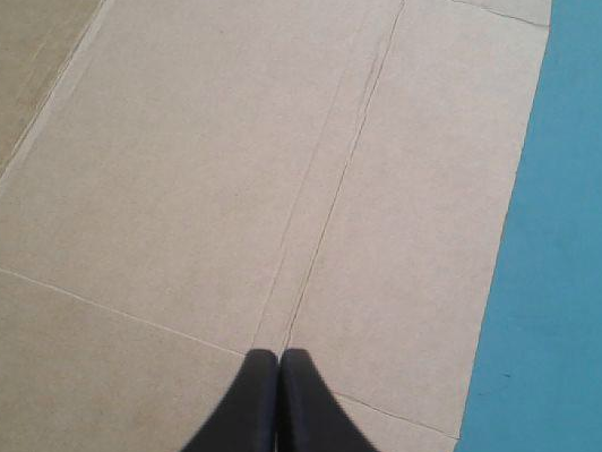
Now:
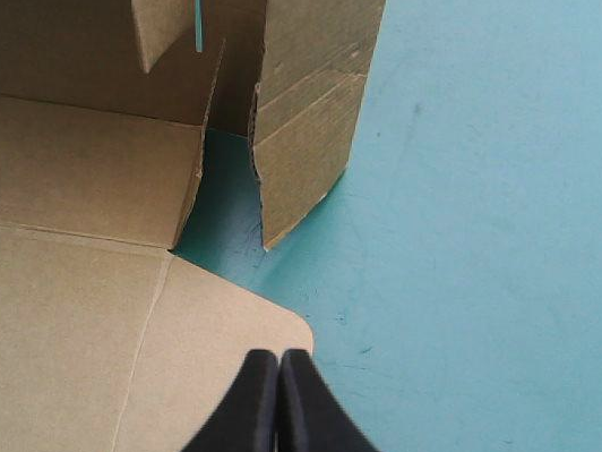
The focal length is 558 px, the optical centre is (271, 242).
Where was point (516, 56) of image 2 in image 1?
out of view
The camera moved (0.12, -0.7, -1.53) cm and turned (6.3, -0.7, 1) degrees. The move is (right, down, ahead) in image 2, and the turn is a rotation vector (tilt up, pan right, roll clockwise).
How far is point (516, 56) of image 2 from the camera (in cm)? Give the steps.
Match in image 1: out of view, so can't triangulate
Depth by eye ≈ 42.7 cm
